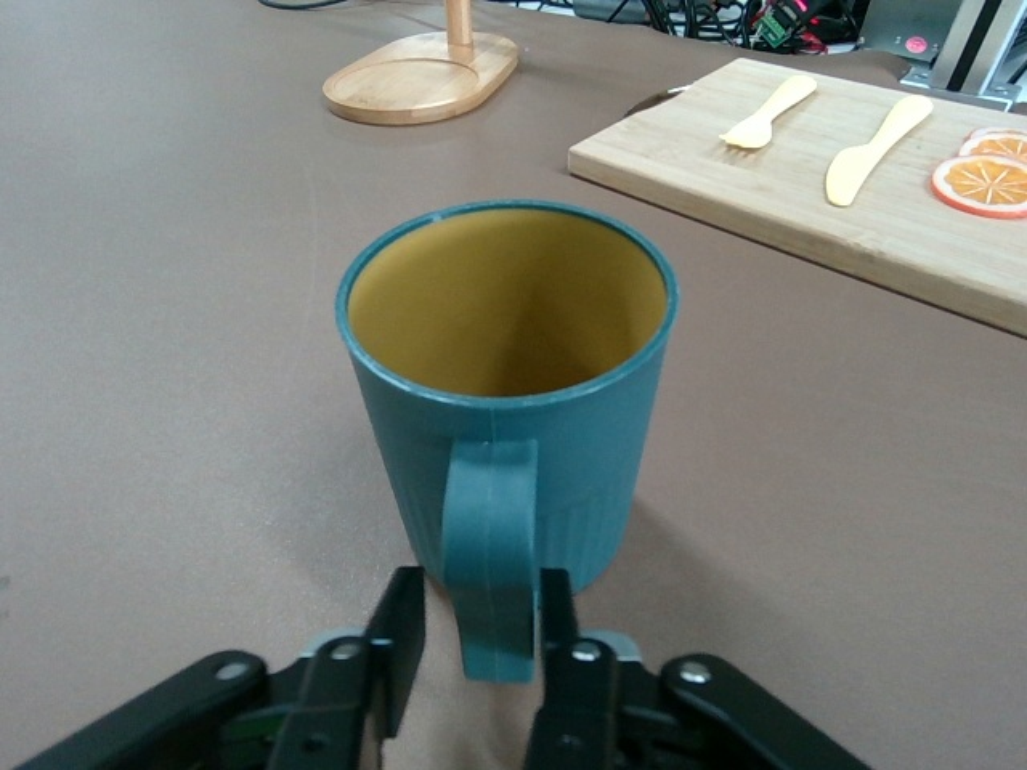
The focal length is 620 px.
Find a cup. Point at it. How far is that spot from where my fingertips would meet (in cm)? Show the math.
Where the fingertips would meet: at (479, 627), depth ≈ 16.4 cm
Cup: at (504, 324), depth ≈ 20.3 cm
Forward = object depth − fingertip depth = 20.3 − 16.4 = 3.9 cm
Right of the fingertips ≈ 0.6 cm
Down from the fingertips ≈ -8.4 cm
Straight-line distance = √(forward² + right² + down²) = √(3.9² + 0.6² + (-8.4)²) = 9.3 cm
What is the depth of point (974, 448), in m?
0.235
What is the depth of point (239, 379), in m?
0.272
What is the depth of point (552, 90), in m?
0.522
